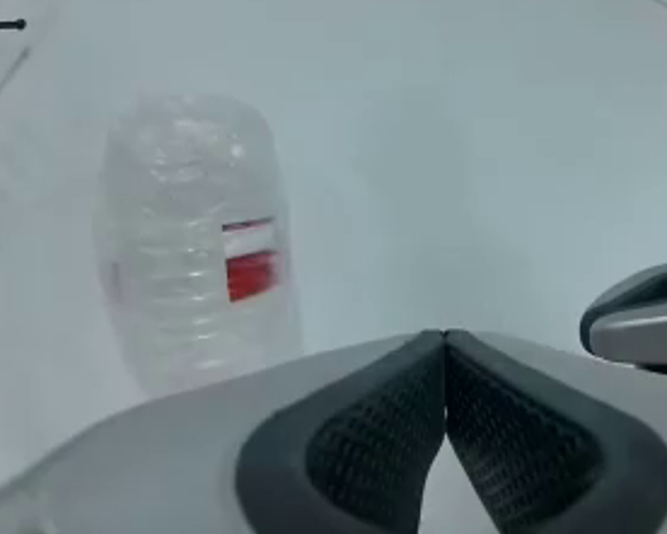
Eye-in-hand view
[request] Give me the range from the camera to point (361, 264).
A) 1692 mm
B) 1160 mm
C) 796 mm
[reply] C
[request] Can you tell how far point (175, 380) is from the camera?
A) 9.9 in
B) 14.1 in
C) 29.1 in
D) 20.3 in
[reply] D
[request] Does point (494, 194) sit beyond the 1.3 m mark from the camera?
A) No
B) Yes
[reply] A
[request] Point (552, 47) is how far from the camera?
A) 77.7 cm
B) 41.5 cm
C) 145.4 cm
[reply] A
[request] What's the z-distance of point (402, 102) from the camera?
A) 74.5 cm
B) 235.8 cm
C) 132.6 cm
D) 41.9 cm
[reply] A
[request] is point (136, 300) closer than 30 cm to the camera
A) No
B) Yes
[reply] A
